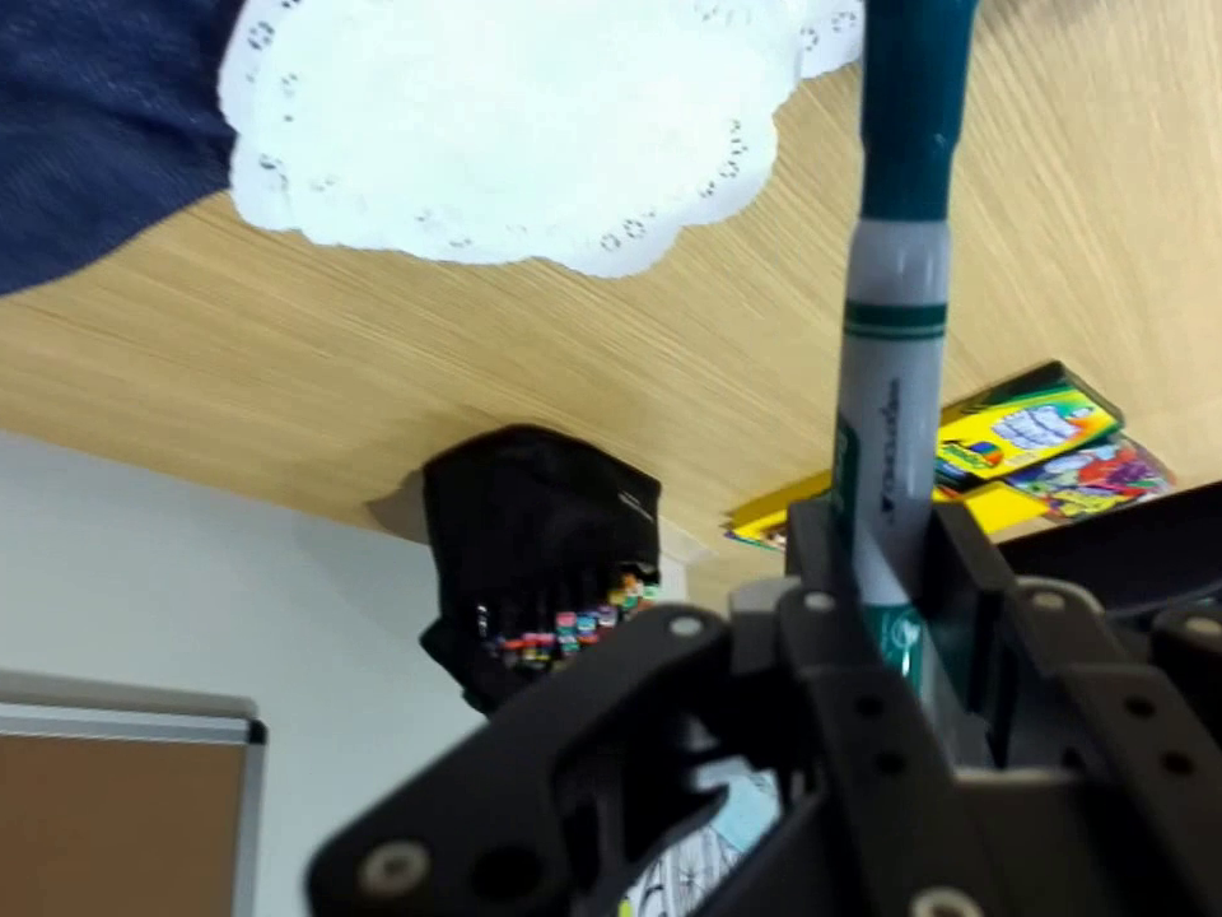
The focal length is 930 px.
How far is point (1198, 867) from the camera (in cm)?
7.4
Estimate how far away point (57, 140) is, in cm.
42.1
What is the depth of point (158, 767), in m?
0.73
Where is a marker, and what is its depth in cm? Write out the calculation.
Location: (899, 399)
Edge pixels: (842, 336), (942, 344)
Span in pixels = √((942 − 842)² + (344 − 336)²) = 100 px
Physical span ≈ 1.7 cm
Distance = focal length × physical span ÷ span in pixels = 930 × 1.7 ÷ 100 = 15.8 cm
